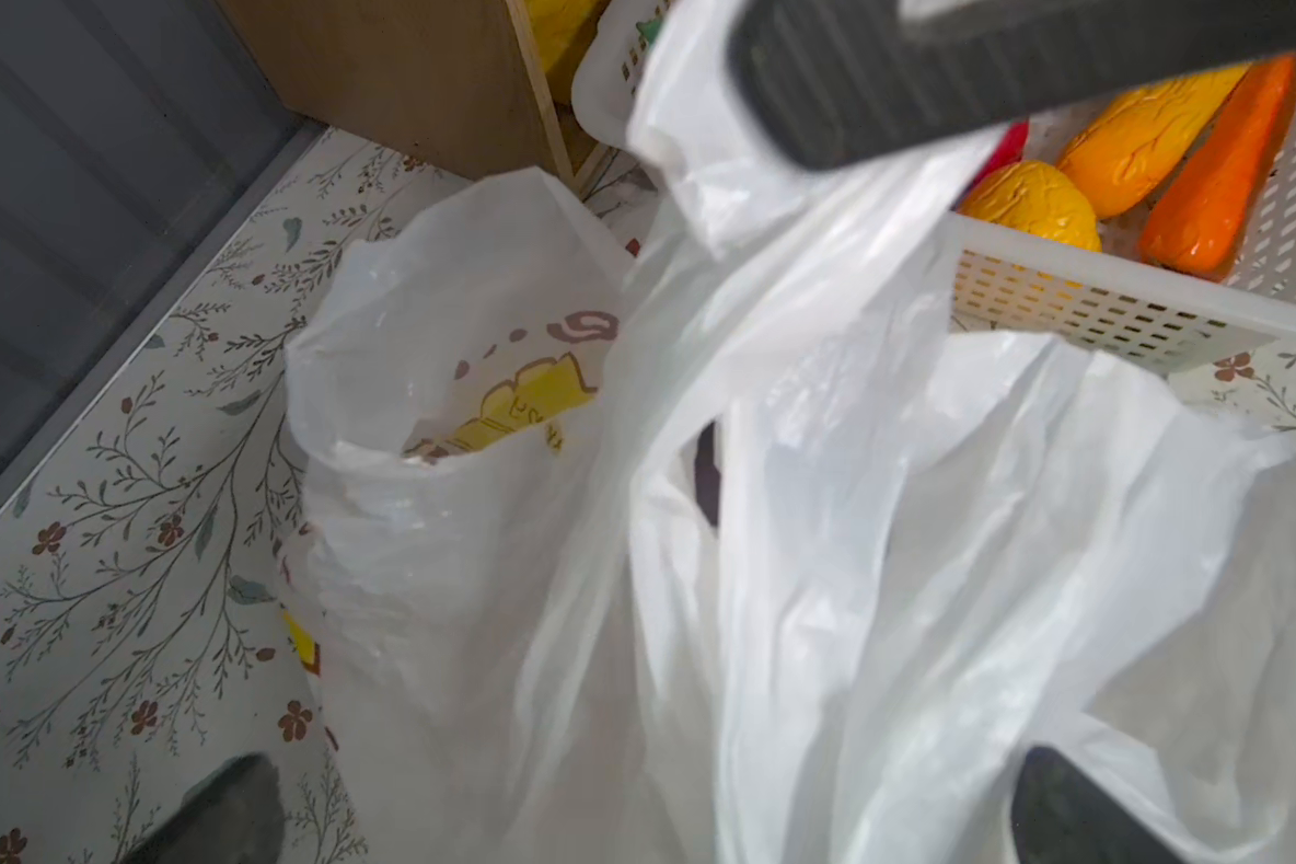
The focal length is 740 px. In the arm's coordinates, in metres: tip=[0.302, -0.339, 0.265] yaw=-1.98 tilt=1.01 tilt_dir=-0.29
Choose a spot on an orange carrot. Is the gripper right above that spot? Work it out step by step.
Orange carrot: pixel (1199, 217)
Spot straight below the gripper: (740, 826)
Offset right in the image ≈ 0.234 m
Offset up in the image ≈ 0.228 m
Image right, in the arm's axes = (cos(yaw), sin(yaw)) = (cos(-1.98), sin(-1.98)) = (-0.398, -0.917)
Image up, in the arm's axes = (-sin(yaw), cos(yaw)) = (0.917, -0.398)
Move = offset right × image right + offset up × image up = 0.234 × (-0.398, -0.917) + 0.228 × (0.917, -0.398) = (0.116, -0.305) m
Target = tip + move = (0.302, -0.339) + (0.116, -0.305) = (0.418, -0.644) m
Length of the move = √(0.116² + (-0.305)²) = 0.326 m
Lined up (within 0.02 m)? 0.326 ≥ 0.02, so no
